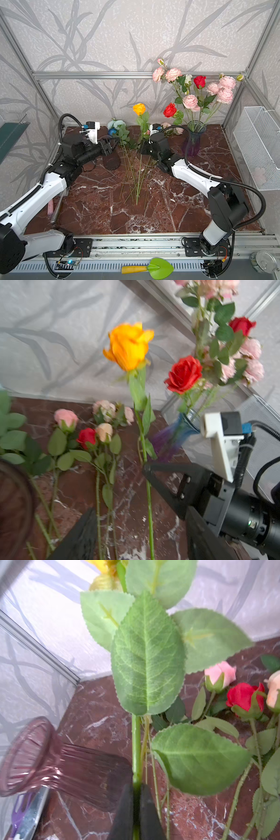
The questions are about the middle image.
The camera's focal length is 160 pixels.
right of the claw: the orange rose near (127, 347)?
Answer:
No.
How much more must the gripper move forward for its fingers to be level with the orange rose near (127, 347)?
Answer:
It's 19.6 cm.
